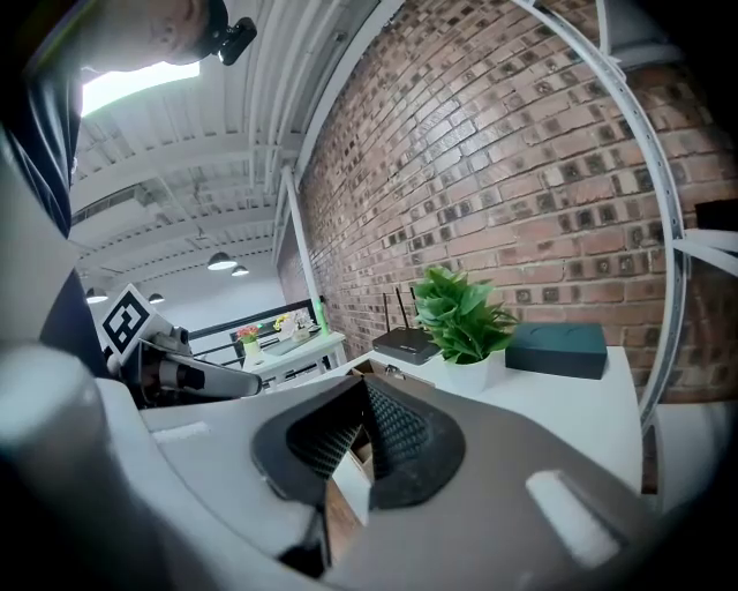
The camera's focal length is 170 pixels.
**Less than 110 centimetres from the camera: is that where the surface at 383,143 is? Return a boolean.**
True

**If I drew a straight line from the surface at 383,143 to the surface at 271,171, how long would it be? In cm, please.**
166.9

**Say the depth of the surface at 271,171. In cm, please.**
160.6

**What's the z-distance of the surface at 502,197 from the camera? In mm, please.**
384

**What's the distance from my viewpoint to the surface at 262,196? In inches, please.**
90.8

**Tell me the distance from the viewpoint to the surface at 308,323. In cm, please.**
107.7

